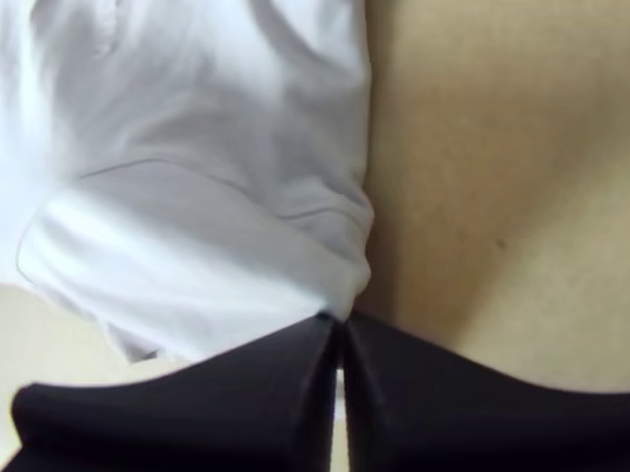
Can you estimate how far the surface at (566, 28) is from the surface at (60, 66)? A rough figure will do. about 255 millimetres
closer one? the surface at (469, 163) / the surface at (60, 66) the surface at (469, 163)
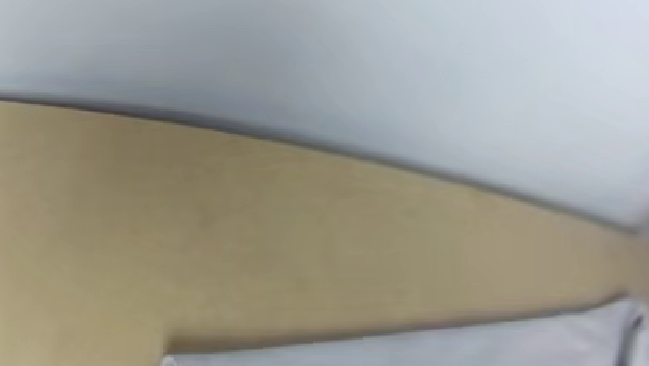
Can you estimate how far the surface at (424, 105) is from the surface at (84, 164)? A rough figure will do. about 257 millimetres
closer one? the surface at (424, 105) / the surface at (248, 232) the surface at (248, 232)
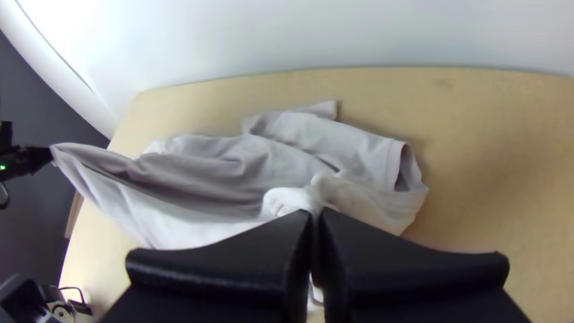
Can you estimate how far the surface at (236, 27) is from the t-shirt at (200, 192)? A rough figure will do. about 345 millimetres
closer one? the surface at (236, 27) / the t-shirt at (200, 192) the t-shirt at (200, 192)
